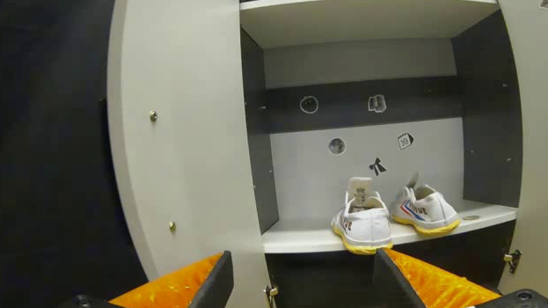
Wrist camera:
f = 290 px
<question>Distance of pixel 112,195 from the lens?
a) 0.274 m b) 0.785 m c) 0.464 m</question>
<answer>b</answer>
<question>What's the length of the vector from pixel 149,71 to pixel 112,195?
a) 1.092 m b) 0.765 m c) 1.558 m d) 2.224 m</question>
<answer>b</answer>
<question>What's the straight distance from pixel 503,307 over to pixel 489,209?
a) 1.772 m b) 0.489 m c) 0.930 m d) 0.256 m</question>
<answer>b</answer>
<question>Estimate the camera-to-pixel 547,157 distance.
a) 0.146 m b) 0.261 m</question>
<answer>b</answer>
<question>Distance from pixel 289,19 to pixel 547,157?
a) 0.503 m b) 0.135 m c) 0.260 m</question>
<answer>a</answer>
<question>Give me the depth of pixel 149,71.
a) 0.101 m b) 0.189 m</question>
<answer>b</answer>
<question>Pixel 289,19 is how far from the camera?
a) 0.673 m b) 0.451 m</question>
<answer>b</answer>
